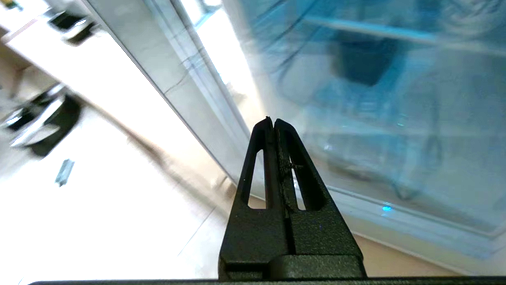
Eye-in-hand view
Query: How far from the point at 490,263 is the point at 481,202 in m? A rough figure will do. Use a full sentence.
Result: As the crow flies, the point at 481,202 to the point at 490,263 is 0.07 meters.
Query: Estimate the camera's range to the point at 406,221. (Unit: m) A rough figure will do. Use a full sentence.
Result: The camera sees the point at 406,221 at a depth of 0.36 meters.
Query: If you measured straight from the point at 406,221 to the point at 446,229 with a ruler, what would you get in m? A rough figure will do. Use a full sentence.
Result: distance from the point at 406,221 to the point at 446,229 is roughly 0.04 meters
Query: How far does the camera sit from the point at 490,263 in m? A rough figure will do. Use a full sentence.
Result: The distance between the camera and the point at 490,263 comes out to 0.29 meters.
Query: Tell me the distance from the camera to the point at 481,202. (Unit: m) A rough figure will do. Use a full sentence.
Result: In this image, the depth of the point at 481,202 is roughly 0.31 meters.
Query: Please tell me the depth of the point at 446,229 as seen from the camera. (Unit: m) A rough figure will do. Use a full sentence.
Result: The photo places the point at 446,229 at a depth of 0.34 meters.
